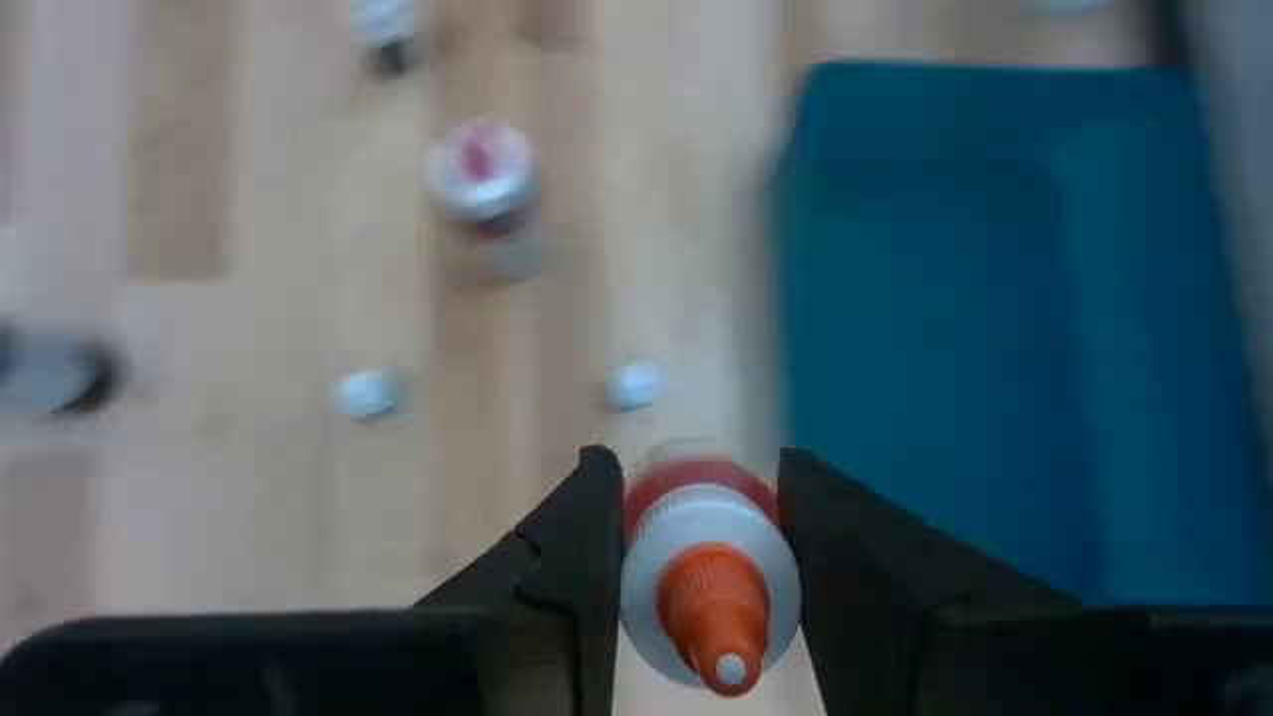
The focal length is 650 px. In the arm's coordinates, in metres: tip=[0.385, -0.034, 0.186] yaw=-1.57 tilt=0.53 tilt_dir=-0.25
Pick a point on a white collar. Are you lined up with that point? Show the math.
White collar: at (653, 561)
Going straight down, the gripper lands at: (701, 472)
Error right in the picture: about -0.011 m
Error up in the picture: about -0.012 m
Picture right, in the arm's axes = (cos(yaw), sin(yaw)) = (cos(-1.57), sin(-1.57)) = (0.001, -1.000)
Picture up, in the arm's axes = (-sin(yaw), cos(yaw)) = (1.000, 0.001)
Move = error right * picture right + error up * picture up = -0.011 * (0.001, -1.000) + (-0.012) * (1.000, 0.001) = (-0.012, 0.011) m
New position = tip + move = (0.385, -0.034) + (-0.012, 0.011) = (0.373, -0.023) m
Distance to move = sqrt((-0.012)^2 + 0.011^2) = 0.016 m
Lined up (within 0.02 m)? 0.016 < 0.02, so yes
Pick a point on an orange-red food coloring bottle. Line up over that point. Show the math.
Orange-red food coloring bottle: at (705, 573)
Going straight down, the gripper lands at: (701, 472)
Error right in the picture: about -0.005 m
Error up in the picture: about -0.013 m
Picture right, in the arm's axes = (cos(yaw), sin(yaw)) = (cos(-1.57), sin(-1.57)) = (0.001, -1.000)
Picture up, in the arm's axes = (-sin(yaw), cos(yaw)) = (1.000, 0.001)
Move = error right * picture right + error up * picture up = -0.005 * (0.001, -1.000) + (-0.013) * (1.000, 0.001) = (-0.013, 0.005) m
New position = tip + move = (0.385, -0.034) + (-0.013, 0.005) = (0.372, -0.029) m
Distance to move = sqrt((-0.013)^2 + 0.005^2) = 0.014 m
Lined up before the move (within 0.02 m)? 0.014 < 0.02, so yes
